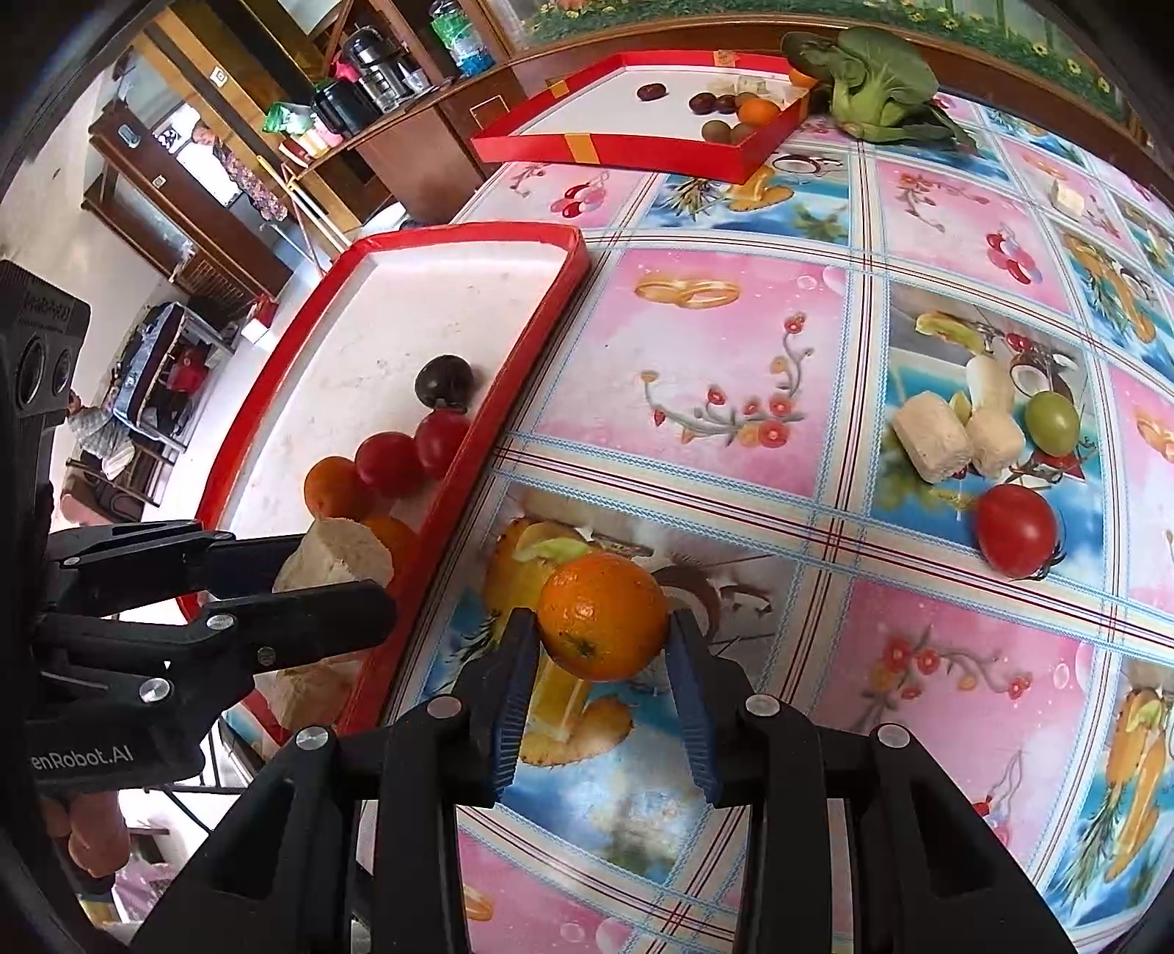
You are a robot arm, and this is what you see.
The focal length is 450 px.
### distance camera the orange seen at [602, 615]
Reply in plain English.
The orange seen at [602, 615] sits about 0.106m away.

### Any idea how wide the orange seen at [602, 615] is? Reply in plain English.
I'd put it at 0.033m.

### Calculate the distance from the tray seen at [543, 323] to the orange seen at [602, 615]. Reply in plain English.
~0.146m

